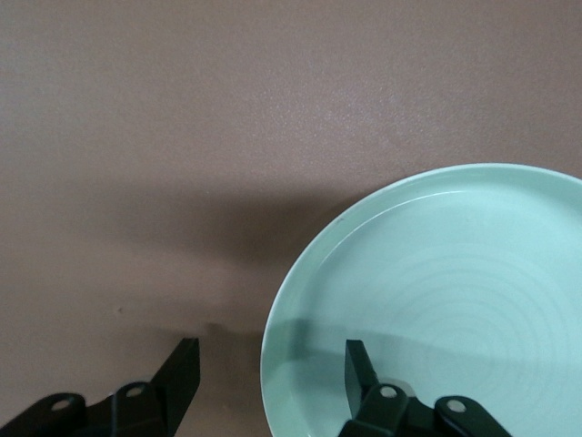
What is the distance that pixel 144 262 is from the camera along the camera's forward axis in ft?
0.559

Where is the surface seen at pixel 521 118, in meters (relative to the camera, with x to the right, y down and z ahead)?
(0.098, -0.044, 0.150)

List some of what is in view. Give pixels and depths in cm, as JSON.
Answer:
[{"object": "pale green plate", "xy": [456, 300], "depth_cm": 16.0}]

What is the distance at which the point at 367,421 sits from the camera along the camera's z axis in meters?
0.091

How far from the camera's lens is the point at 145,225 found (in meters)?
0.168

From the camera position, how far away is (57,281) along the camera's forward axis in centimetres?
17.5

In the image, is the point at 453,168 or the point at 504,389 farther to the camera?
the point at 504,389

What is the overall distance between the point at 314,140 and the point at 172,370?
4.28 inches

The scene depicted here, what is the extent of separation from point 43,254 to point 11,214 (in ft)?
0.080

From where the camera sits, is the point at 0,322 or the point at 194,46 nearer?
the point at 194,46

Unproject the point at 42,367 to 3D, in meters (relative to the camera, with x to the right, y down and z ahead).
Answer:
(-0.131, 0.076, 0.183)

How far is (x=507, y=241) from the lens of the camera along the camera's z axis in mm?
155

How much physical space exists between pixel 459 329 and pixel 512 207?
60 millimetres

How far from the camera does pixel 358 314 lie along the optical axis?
16.4 centimetres

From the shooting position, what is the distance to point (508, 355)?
16.2 cm

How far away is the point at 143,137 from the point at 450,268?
0.152 meters

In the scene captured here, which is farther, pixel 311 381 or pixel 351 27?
pixel 311 381

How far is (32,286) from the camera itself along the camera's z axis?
0.578ft
